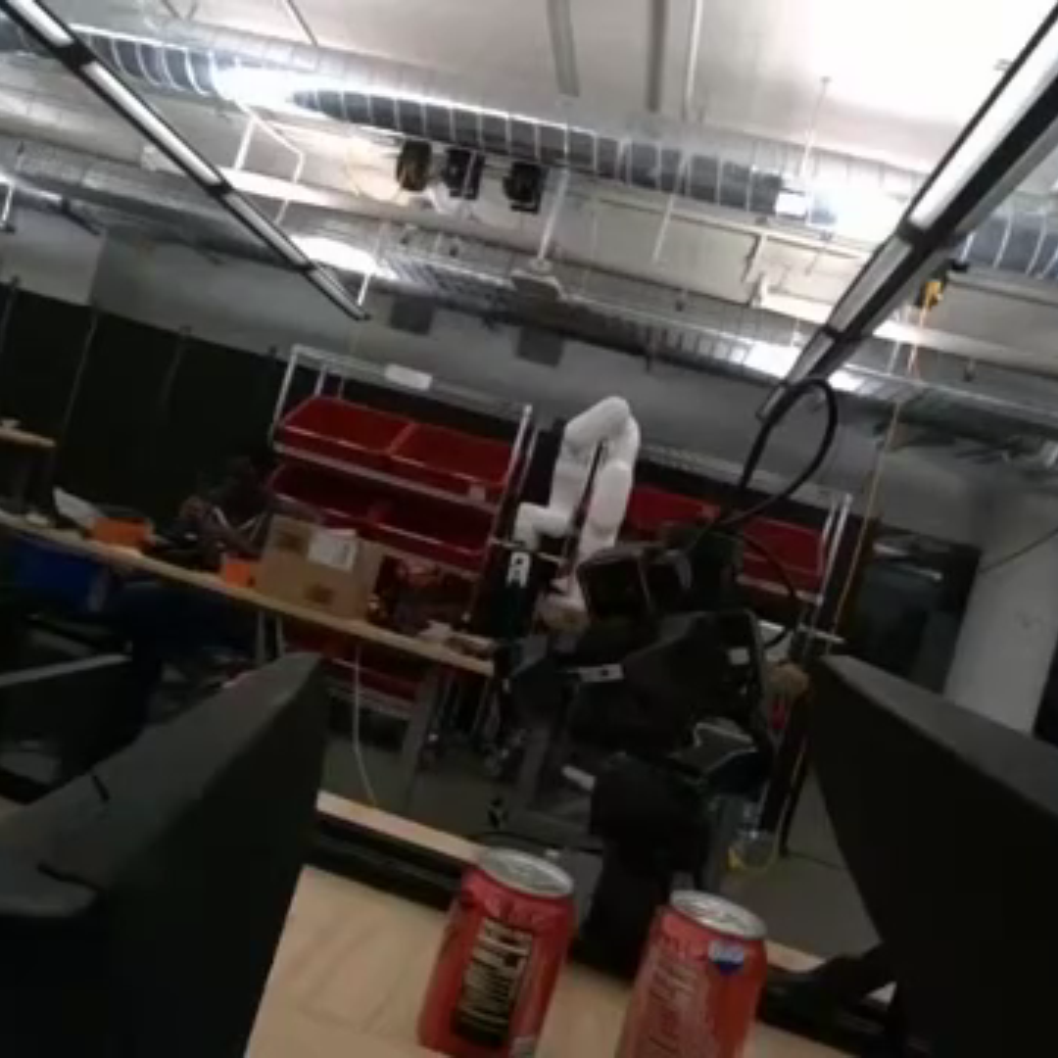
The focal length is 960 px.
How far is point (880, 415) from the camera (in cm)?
379.4
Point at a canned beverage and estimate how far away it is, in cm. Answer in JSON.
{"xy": [703, 965], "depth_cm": 51.2}
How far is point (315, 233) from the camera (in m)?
3.195
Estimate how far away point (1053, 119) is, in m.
1.123
